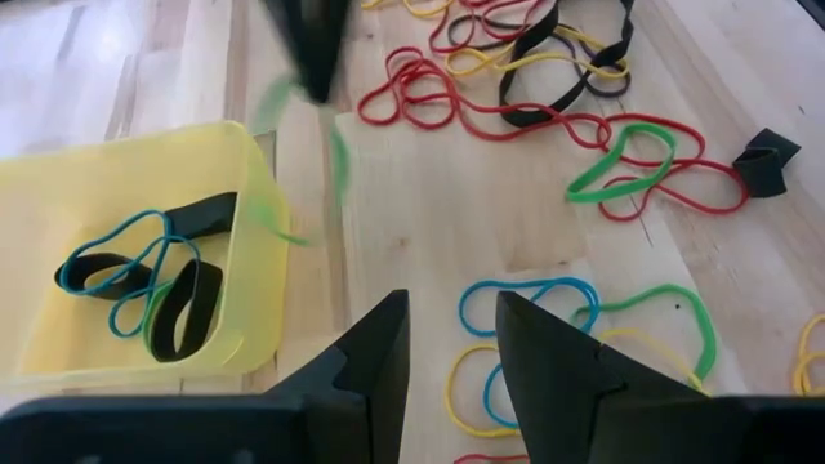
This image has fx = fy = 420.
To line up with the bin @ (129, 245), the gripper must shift left.
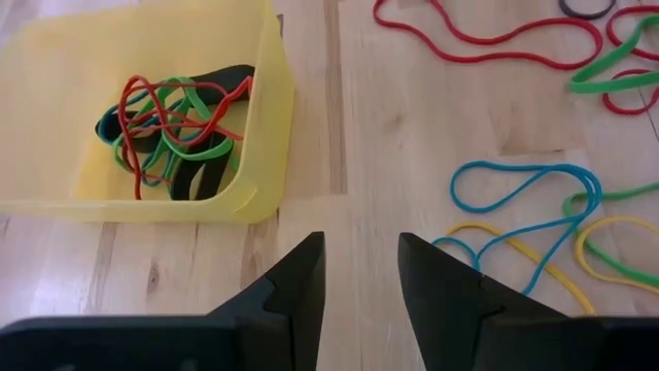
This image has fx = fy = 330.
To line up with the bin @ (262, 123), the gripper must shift left.
